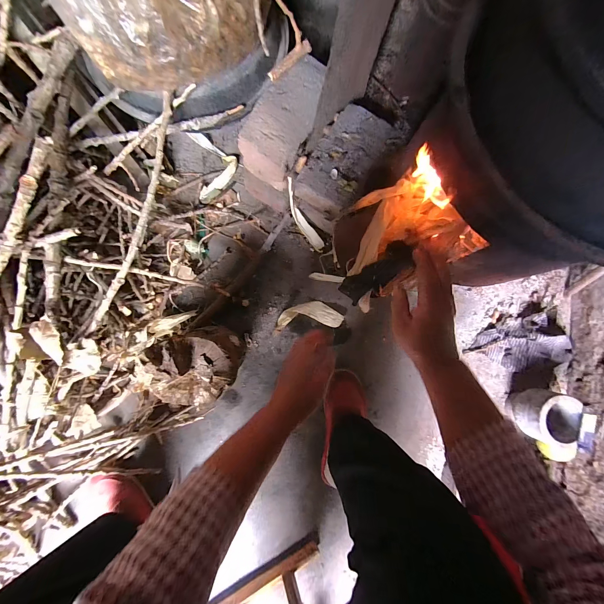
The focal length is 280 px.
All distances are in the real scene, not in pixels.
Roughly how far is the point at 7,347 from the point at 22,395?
3.29 inches

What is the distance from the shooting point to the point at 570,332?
68.8cm

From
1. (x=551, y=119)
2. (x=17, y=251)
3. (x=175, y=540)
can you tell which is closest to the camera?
(x=551, y=119)

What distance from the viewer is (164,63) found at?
0.385 metres

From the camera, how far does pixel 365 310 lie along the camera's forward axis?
0.479 metres

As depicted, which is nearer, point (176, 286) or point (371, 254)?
point (371, 254)

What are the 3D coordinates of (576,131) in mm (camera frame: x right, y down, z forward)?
(211, -131, 215)

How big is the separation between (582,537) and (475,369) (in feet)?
1.552

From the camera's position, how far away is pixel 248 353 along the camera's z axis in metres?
0.636

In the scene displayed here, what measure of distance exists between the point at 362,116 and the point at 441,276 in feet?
1.508

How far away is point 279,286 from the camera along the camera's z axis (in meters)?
0.669

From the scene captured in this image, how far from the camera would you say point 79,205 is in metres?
0.579

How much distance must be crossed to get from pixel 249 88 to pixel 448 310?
511 millimetres

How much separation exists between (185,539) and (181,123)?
0.606m

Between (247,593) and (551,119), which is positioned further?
(247,593)

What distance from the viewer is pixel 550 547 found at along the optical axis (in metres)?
0.248

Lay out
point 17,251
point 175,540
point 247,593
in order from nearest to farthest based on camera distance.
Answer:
1. point 175,540
2. point 17,251
3. point 247,593

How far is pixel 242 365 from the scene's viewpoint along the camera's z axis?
63.3 cm

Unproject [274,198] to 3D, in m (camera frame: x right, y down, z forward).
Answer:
(-0.062, -0.238, 0.643)

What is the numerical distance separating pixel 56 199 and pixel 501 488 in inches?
28.45

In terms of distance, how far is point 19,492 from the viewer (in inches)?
20.48

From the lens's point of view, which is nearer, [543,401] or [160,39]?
[160,39]

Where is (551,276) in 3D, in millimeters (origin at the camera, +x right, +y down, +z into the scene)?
(638, -64, 716)
